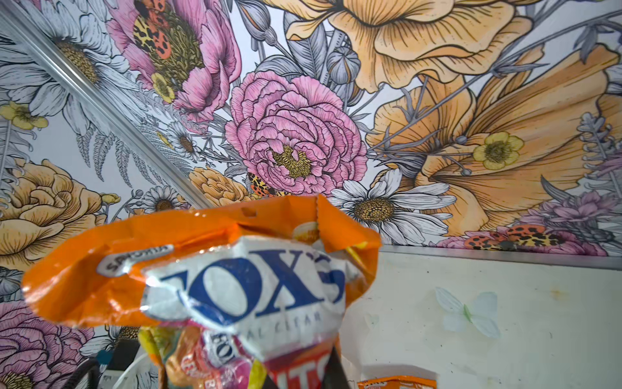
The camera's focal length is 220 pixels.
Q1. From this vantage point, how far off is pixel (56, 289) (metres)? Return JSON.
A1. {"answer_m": 0.059}

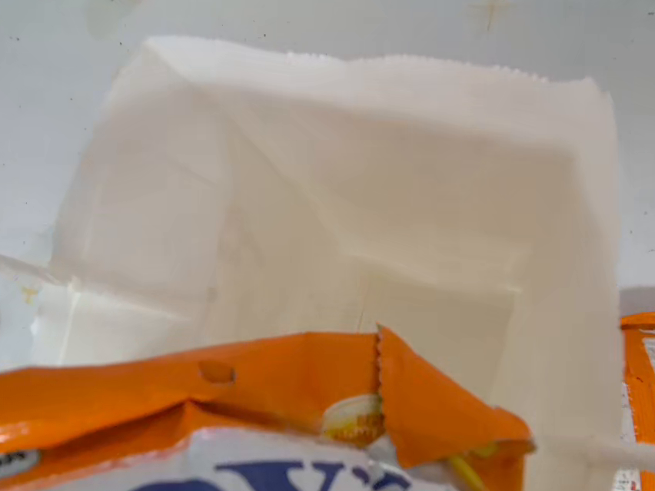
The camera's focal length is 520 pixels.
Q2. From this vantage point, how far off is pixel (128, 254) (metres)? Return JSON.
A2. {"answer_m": 0.168}

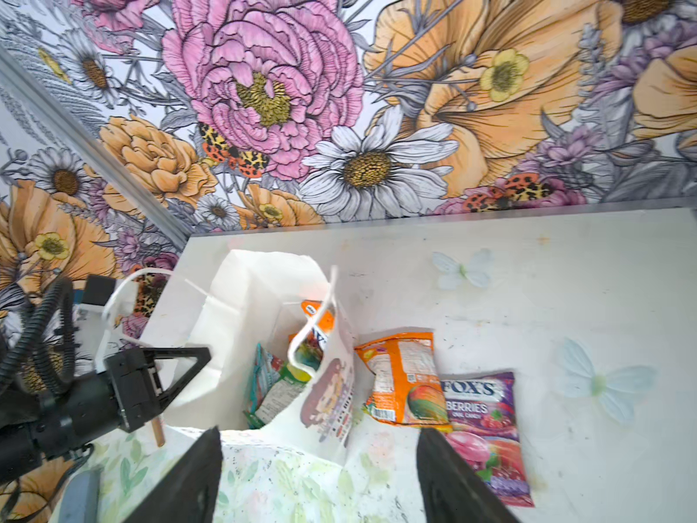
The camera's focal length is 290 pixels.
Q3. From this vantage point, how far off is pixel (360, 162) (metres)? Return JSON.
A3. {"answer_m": 0.600}

